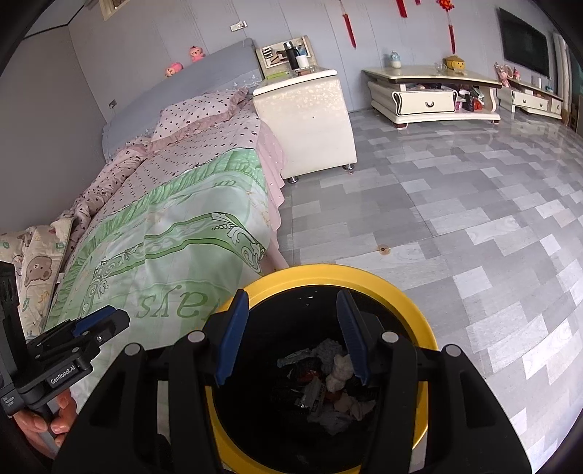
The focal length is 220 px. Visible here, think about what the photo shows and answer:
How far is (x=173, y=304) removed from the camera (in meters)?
0.33

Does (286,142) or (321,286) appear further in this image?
(286,142)

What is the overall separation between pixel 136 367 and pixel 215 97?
1.77 meters

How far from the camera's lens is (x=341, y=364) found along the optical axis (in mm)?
332

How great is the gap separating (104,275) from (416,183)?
1405 mm

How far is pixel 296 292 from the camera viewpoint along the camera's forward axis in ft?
0.95

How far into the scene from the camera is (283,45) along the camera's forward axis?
140.2 cm

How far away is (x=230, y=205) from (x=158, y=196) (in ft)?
1.39

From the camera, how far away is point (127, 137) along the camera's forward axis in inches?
66.63

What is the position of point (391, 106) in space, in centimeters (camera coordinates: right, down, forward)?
(81.1, -107.0, 148.1)

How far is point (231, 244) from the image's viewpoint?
0.44 m

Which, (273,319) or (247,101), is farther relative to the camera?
(247,101)

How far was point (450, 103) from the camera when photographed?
126.9 cm

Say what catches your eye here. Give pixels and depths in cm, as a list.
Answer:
- bed (175, 233): 46.8 cm
- floor (456, 219): 81.2 cm
- yellow-rimmed bin (388, 294): 22.8 cm

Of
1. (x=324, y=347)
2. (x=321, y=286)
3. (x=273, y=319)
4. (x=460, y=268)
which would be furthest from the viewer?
(x=460, y=268)

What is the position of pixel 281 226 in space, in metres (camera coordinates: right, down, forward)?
(-0.053, -0.051, 1.107)

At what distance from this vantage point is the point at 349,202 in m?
1.09

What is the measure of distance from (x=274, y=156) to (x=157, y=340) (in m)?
0.92
